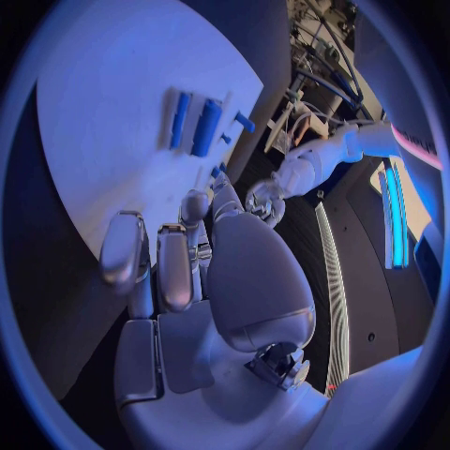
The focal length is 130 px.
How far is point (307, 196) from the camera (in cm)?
245.5
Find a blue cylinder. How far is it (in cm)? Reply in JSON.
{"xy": [208, 121], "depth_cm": 13.1}
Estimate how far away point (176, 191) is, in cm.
22.4
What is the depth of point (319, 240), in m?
1.944
